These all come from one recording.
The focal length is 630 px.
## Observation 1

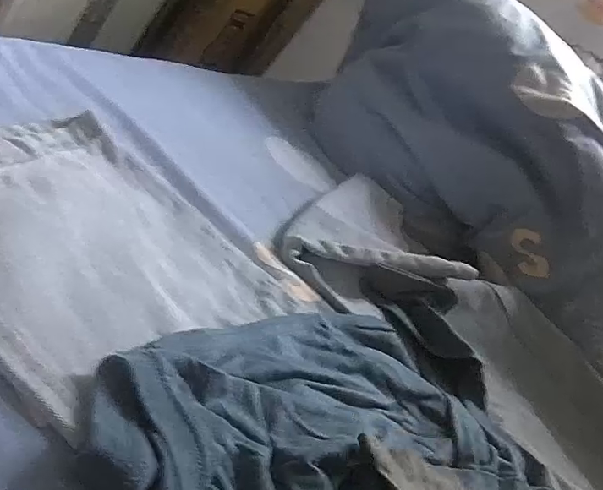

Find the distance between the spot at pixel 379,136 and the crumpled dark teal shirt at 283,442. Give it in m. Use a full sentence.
The segment joining the spot at pixel 379,136 and the crumpled dark teal shirt at 283,442 has a length of 0.527 m.
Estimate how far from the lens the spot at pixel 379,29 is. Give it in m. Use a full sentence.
The camera sees the spot at pixel 379,29 at a depth of 0.895 m.
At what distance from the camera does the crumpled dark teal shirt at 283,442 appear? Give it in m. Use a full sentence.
From the viewpoint of this photo, the crumpled dark teal shirt at 283,442 is 0.299 m away.
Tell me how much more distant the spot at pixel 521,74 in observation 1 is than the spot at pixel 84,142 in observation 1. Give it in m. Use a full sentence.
Taking the spot at pixel 84,142 in observation 1 as the reference, the spot at pixel 521,74 in observation 1 is farther away by 0.327 m.
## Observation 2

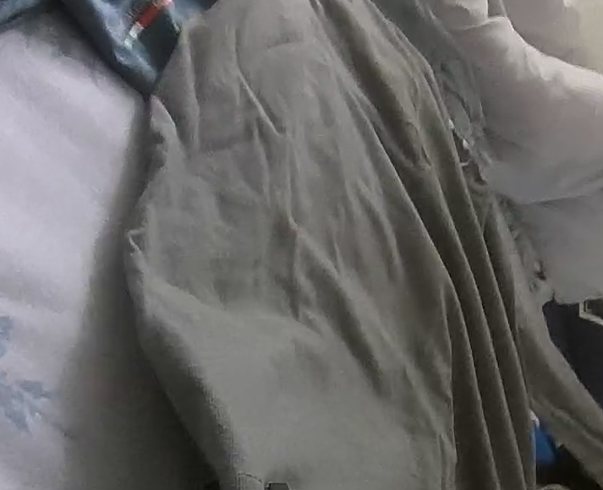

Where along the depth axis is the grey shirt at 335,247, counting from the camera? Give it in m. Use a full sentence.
The scene depth at the grey shirt at 335,247 is 0.295 m.
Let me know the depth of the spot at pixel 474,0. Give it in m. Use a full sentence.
Relative to the camera, the spot at pixel 474,0 sits at a depth of 0.745 m.
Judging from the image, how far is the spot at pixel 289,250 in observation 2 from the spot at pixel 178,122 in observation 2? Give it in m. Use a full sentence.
distance from the spot at pixel 289,250 in observation 2 to the spot at pixel 178,122 in observation 2 is roughly 0.067 m
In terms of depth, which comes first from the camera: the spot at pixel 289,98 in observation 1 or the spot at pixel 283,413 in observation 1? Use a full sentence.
Looking at the spot at pixel 289,98 in observation 1 and the spot at pixel 283,413 in observation 1, what sits nearer the lens is the spot at pixel 283,413 in observation 1.
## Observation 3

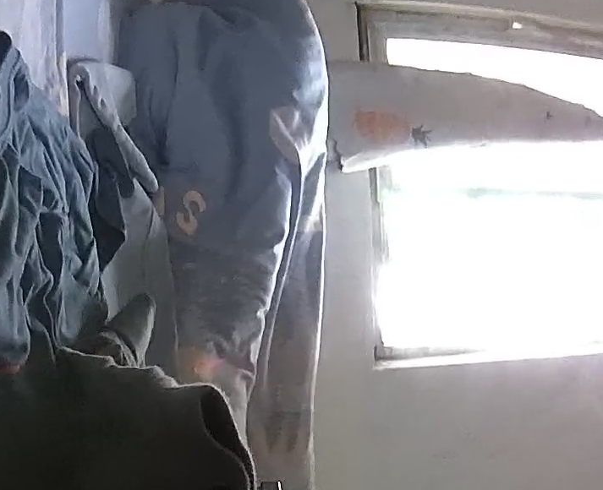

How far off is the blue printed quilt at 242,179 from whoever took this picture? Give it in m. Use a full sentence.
From where the picture was taken, the blue printed quilt at 242,179 is about 0.899 m away.
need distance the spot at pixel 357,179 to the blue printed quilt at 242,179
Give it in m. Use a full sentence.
Going straight from the spot at pixel 357,179 to the blue printed quilt at 242,179 covers 0.668 m.
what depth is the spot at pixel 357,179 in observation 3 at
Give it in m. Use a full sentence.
The distance from the camera to the spot at pixel 357,179 in observation 3 is 1.527 m.
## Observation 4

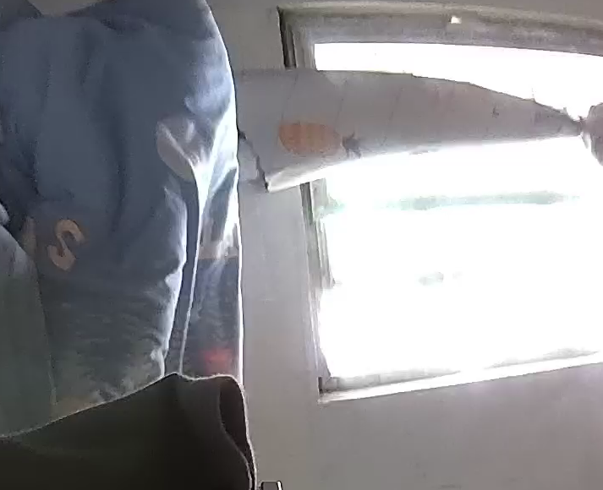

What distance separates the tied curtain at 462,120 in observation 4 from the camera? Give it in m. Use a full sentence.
Relative to the camera, the tied curtain at 462,120 in observation 4 sits at a depth of 1.383 m.
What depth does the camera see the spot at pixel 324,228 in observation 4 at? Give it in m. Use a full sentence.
Looking through the camera, the spot at pixel 324,228 in observation 4 is about 1.491 m away.
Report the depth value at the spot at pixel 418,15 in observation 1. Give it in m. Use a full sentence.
From the lens, the spot at pixel 418,15 in observation 1 is about 0.830 m away.
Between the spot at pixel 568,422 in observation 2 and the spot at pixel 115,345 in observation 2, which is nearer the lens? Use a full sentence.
Measured from the camera, the closer of the spot at pixel 115,345 in observation 2 and the spot at pixel 568,422 in observation 2 is the spot at pixel 115,345 in observation 2.
